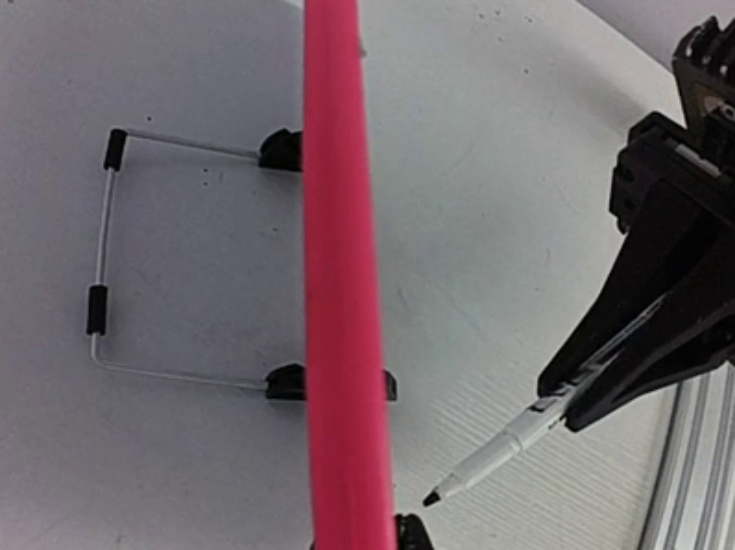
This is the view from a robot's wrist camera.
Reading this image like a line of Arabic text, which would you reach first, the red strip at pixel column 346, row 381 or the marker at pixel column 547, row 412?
The marker
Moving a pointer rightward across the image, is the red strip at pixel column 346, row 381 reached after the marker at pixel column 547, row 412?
No
